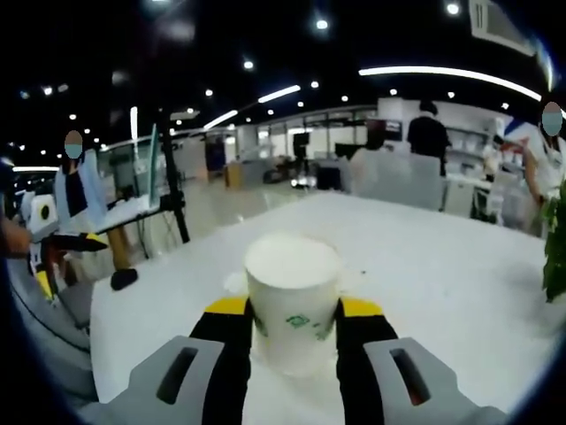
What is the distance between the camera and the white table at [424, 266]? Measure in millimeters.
364 mm
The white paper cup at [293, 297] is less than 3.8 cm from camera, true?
no
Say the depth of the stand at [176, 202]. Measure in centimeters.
61.2 cm
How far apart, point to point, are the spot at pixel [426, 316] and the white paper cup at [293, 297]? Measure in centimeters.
31.7 cm
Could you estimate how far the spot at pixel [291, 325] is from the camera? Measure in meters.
0.083 m
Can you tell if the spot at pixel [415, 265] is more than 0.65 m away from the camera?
no
